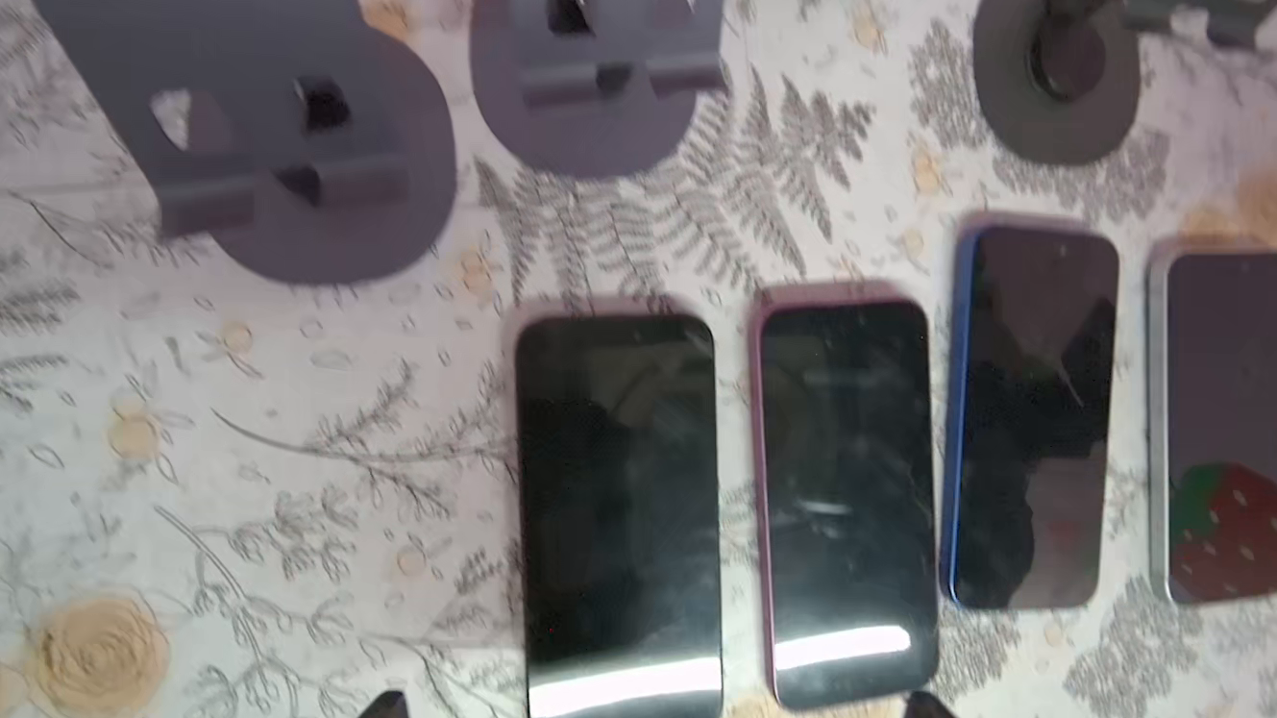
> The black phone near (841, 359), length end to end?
It measures roughly 14.4 centimetres.
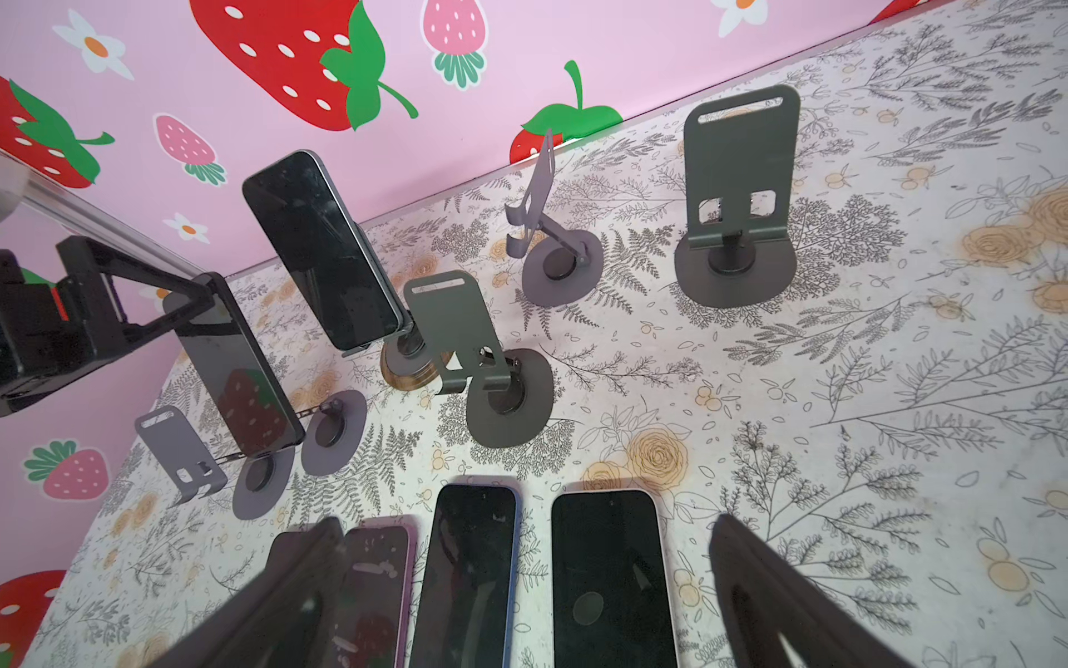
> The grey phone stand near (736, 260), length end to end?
It measures roughly 13.4 centimetres.
